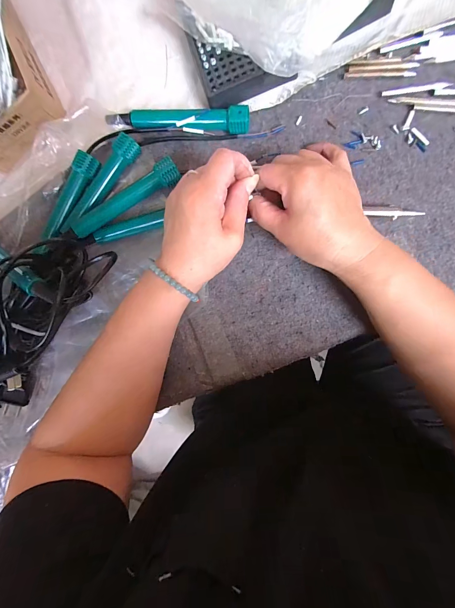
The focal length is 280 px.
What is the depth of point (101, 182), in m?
0.273
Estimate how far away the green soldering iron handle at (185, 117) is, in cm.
27.8
